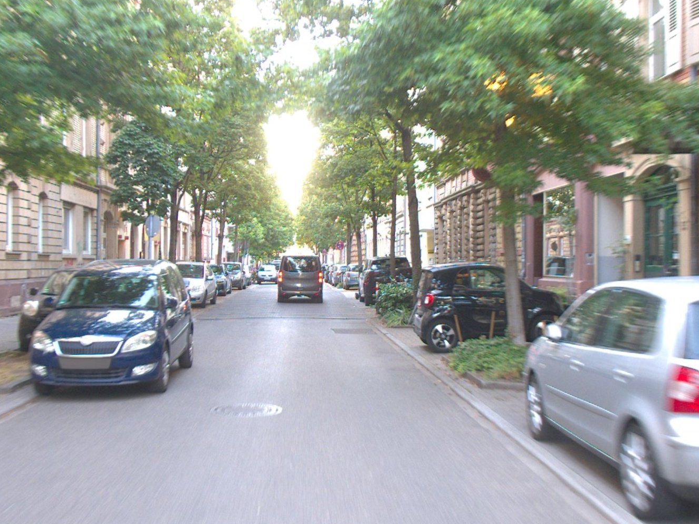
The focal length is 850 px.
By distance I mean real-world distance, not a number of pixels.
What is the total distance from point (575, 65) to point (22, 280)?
58.9ft

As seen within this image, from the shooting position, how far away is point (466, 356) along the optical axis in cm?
1283

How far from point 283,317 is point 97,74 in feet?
51.0

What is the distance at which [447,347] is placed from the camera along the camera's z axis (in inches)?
609

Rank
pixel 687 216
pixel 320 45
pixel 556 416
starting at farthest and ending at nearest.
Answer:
pixel 687 216 → pixel 320 45 → pixel 556 416

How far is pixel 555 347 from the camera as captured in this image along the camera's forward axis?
7507 mm

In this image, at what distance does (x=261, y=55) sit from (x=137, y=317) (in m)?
4.14

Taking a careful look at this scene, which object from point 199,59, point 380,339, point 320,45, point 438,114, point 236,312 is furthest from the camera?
point 236,312

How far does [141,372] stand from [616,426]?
5.88 metres

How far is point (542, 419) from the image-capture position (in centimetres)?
786

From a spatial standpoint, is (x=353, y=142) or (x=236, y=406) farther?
(x=353, y=142)

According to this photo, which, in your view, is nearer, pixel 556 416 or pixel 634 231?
pixel 556 416

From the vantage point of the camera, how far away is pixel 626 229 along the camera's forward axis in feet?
67.5

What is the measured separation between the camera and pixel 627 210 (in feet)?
58.5

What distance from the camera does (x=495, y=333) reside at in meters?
14.6

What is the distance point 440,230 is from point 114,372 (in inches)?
1306

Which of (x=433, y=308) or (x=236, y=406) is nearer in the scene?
(x=236, y=406)

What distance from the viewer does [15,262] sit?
23.5 meters

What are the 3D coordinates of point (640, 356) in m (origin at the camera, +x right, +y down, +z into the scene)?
(1.93, 0.60, 5.72)

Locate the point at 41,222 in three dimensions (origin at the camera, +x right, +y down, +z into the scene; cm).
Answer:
(-994, -121, 2715)

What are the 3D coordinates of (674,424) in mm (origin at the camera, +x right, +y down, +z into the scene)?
(1901, 906, 5056)

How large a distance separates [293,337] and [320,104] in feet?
24.1

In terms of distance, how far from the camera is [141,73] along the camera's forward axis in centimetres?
1129
